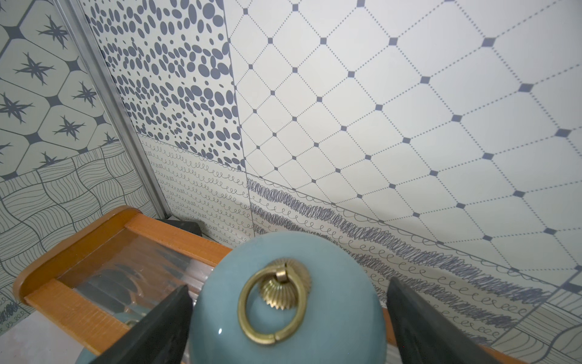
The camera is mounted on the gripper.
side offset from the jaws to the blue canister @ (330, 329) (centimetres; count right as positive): 1.5
